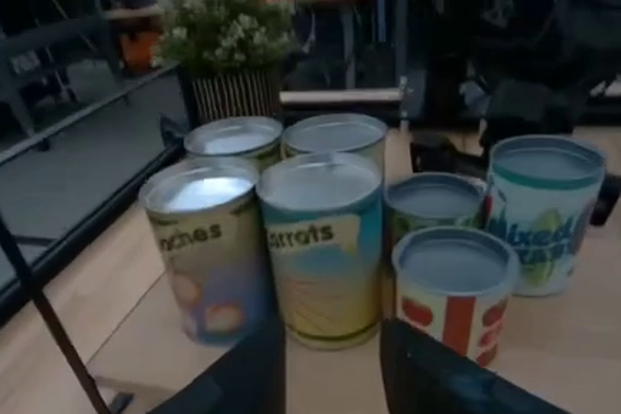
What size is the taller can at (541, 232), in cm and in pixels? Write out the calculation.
Real size ~ 10.5 cm
Endpoints: (537, 294), (549, 135)
Size in pixels = sqrt((549 - 537)**2 + (294 - 135)**2) = 159 px
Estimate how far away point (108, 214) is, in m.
0.54
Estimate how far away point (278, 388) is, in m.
0.09
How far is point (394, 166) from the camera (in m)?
0.58
